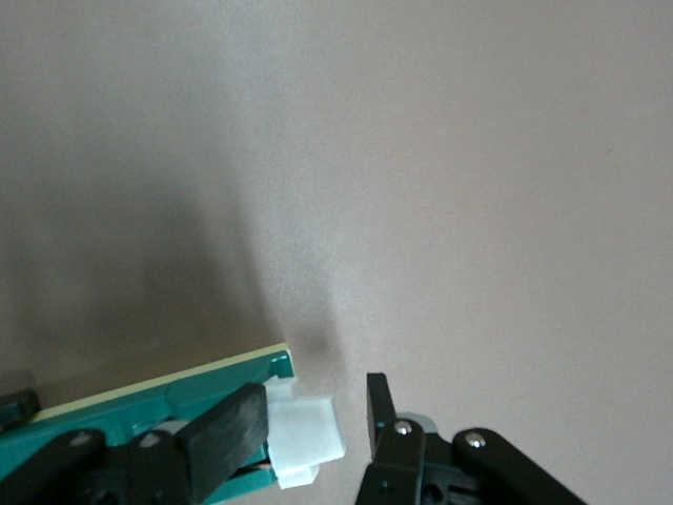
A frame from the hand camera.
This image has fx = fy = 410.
The surface at column 320, row 479 vs the surface at column 429, row 484, which is nearer the lens?
surface at column 429, row 484

between the white lever at column 303, row 435 and the surface at column 420, row 359 which is further from camera
surface at column 420, row 359

I'd like the distance from the camera to the surface at column 355, row 372. I need it in m.
0.213

Compute the norm of the vector from the white lever at column 303, row 435 to the surface at column 355, row 372. I need it in m.
0.071

